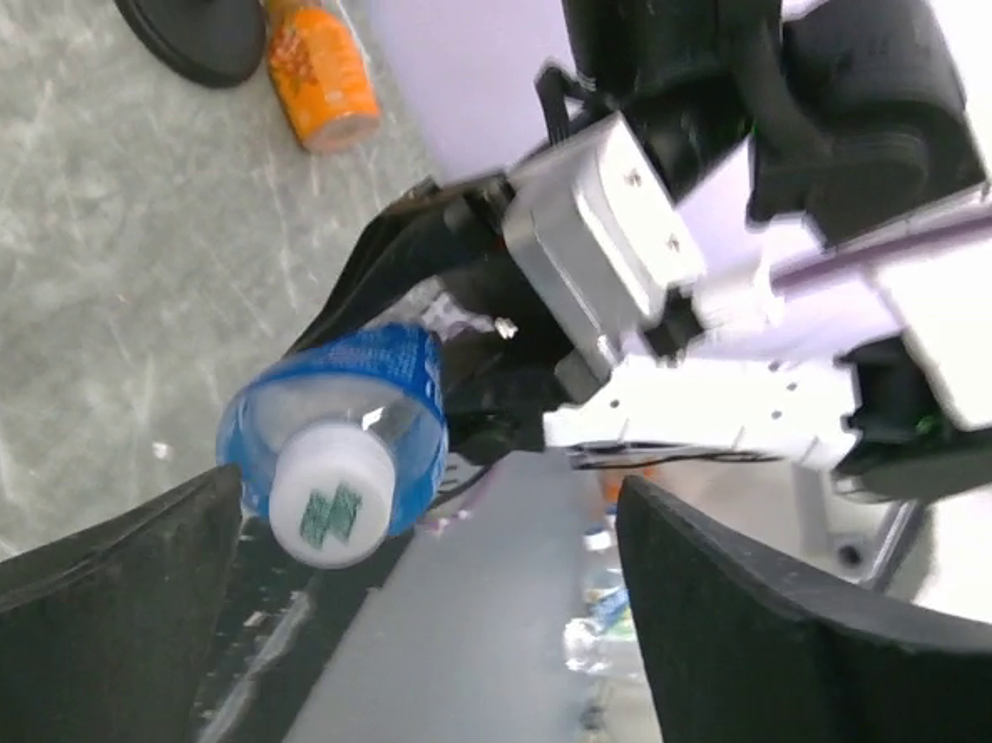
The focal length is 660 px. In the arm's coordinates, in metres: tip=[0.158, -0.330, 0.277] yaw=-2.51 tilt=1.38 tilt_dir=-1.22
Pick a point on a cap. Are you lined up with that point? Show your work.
Cap: at (335, 476)
Going straight down, the gripper lands at: (381, 490)
Error right in the picture ~ -0.011 m
Error up in the picture ~ 0.002 m
Picture right, in the arm's axes = (cos(yaw), sin(yaw)) = (cos(-2.51), sin(-2.51)) = (-0.807, -0.590)
Picture up, in the arm's axes = (-sin(yaw), cos(yaw)) = (0.590, -0.807)
Move = error right * picture right + error up * picture up = -0.011 * (-0.807, -0.590) + 0.002 * (0.590, -0.807) = (0.010, 0.005) m
Target = tip + move = (0.158, -0.330) + (0.010, 0.005) = (0.168, -0.325) m
Length of the move = sqrt(0.010**2 + 0.005**2) = 0.011 m
Lined up (within 0.02 m)? 0.011 < 0.02, so yes
